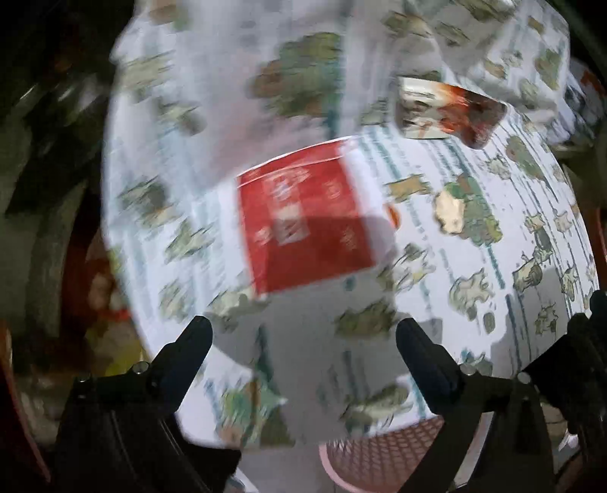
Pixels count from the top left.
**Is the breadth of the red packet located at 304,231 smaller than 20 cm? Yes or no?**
yes

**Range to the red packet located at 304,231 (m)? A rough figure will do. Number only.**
0.18

